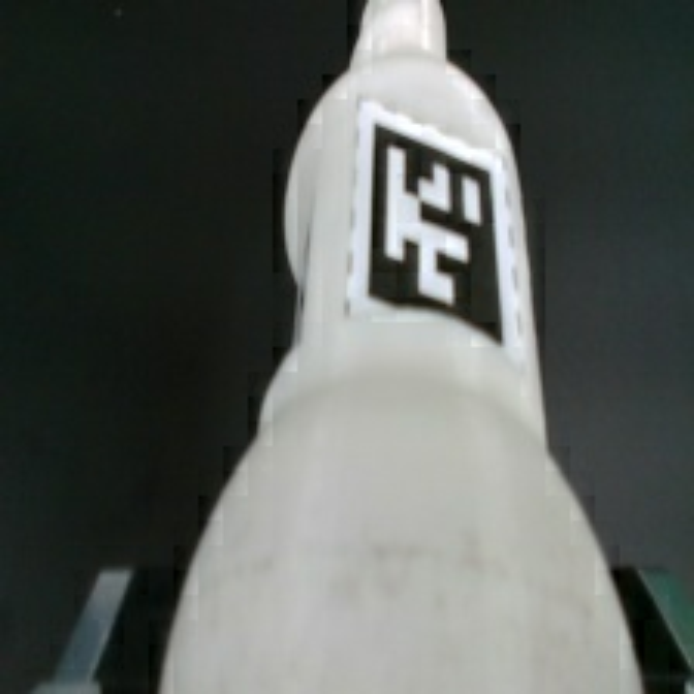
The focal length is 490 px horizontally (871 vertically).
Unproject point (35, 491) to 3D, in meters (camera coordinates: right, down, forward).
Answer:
(-0.104, 0.028, 0.161)

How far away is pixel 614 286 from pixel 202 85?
190 millimetres

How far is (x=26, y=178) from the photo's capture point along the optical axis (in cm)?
18.6

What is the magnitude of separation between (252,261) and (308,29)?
0.07 meters

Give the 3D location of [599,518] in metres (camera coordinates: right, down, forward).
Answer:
(0.099, 0.040, 0.196)

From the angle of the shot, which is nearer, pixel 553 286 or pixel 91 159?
pixel 91 159

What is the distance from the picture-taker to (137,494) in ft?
0.55

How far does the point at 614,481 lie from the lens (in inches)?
7.93

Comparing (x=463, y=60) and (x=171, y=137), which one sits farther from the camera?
(x=463, y=60)

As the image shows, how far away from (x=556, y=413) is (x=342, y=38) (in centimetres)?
13.4

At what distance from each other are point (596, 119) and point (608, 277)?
2.02 inches

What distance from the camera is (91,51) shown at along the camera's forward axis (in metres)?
0.20

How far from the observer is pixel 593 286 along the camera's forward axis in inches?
8.75

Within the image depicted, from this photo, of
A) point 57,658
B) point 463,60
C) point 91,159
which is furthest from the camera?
point 463,60

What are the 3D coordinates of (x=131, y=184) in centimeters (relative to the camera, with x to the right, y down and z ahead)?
(-8.6, -3.5, 19.3)

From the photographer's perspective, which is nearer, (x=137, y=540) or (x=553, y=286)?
(x=137, y=540)

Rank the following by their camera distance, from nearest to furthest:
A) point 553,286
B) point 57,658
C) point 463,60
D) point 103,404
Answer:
point 57,658 < point 103,404 < point 553,286 < point 463,60

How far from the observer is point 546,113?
0.792 feet

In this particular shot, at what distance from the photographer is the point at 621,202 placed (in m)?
0.24

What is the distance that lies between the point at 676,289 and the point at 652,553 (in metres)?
0.08

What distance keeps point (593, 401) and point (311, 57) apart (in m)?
0.15

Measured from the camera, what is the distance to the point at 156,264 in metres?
0.19

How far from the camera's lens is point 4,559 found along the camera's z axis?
15.5 centimetres
